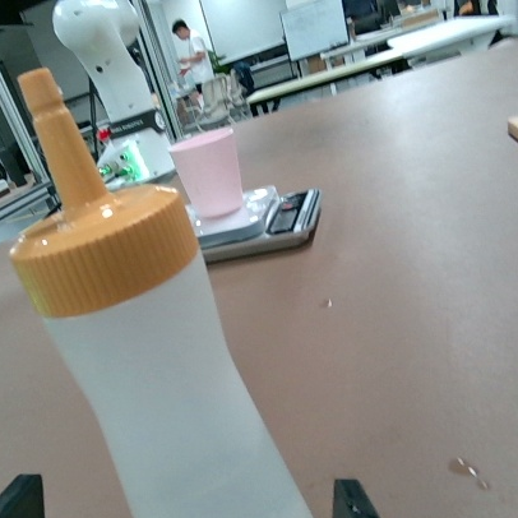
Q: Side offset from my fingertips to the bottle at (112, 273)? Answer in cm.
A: left: 1.7
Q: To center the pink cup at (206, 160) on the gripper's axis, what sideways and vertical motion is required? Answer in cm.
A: left: 0.6, then up: 17.4
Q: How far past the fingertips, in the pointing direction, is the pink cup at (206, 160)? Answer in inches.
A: 15.0
